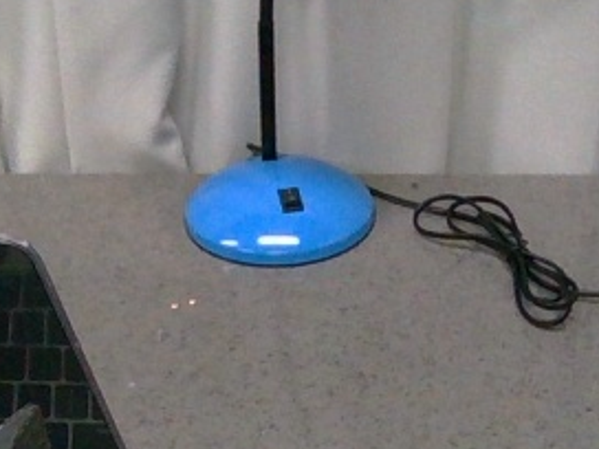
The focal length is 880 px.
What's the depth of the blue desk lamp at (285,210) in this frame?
Around 24.4 inches.
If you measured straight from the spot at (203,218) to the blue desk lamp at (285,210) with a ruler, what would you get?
I'd say 2.4 inches.
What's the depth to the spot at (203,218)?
I'd estimate 25.0 inches.
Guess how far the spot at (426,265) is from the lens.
The spot at (426,265) sits about 23.7 inches away.
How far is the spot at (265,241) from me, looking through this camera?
I'd estimate 23.9 inches.
